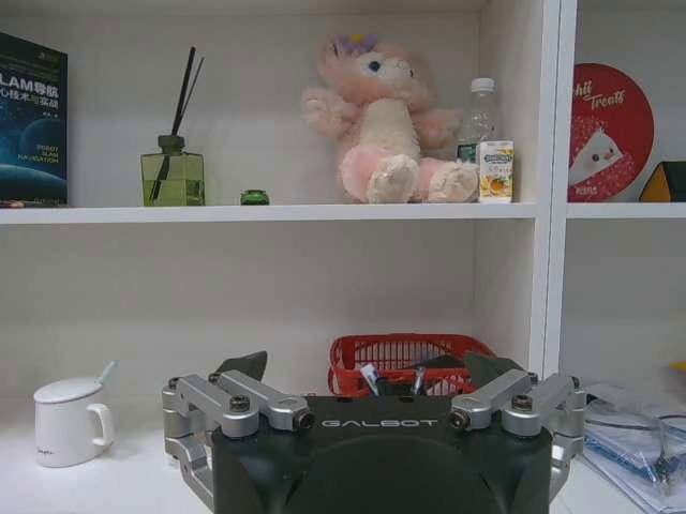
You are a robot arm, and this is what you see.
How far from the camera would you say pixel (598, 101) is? 25.6 inches
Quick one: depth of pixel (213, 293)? 30.1 inches
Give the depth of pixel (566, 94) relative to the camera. 18.9 inches
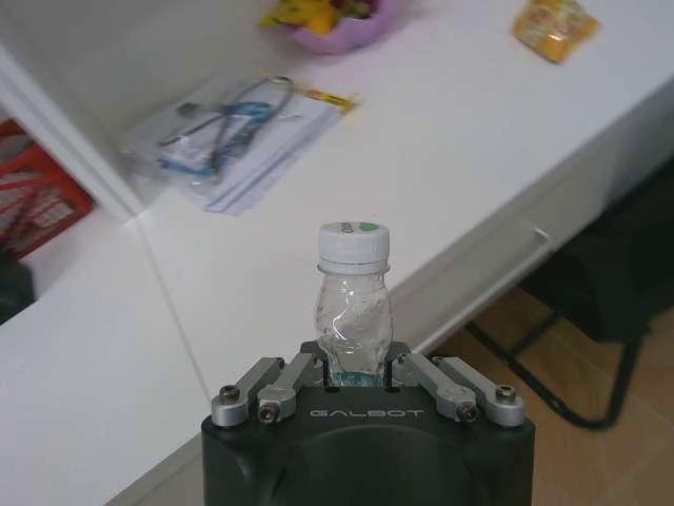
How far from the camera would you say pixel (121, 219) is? 21.4 inches
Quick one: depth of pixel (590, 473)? 34.3 inches
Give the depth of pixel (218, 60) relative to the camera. 27.6 inches
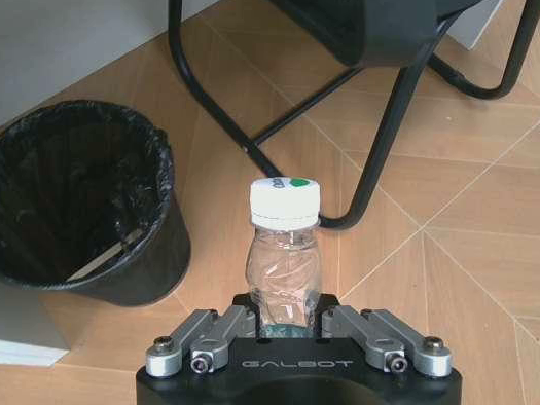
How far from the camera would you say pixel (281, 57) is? 37.7 inches
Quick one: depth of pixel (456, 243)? 29.4 inches
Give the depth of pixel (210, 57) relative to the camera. 37.5 inches
